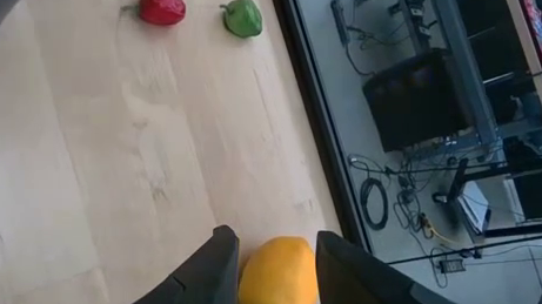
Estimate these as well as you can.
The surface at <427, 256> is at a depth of 250 cm.
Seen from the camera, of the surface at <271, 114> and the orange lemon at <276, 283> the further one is the surface at <271, 114>.
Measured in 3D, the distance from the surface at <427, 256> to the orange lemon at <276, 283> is 253 cm.
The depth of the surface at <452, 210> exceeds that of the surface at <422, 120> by 66 cm.
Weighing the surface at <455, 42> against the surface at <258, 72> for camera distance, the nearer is the surface at <258, 72>.
